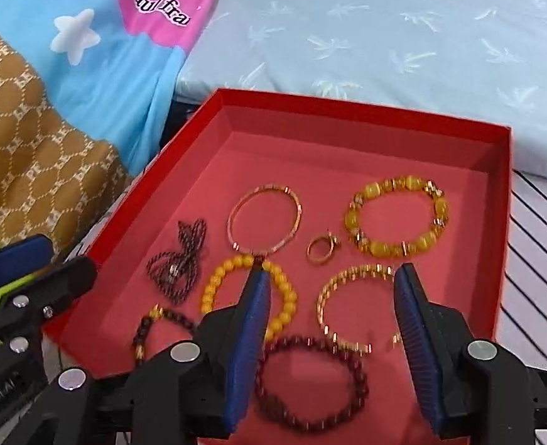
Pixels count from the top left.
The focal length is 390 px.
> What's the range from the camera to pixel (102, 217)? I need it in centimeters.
33.2 cm.
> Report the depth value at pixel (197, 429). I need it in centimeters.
7.3 cm.
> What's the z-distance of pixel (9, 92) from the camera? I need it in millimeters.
284 mm.
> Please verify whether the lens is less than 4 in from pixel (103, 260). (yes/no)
No.
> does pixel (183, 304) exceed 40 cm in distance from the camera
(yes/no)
No.
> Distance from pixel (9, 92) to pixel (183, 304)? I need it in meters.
0.251 m.
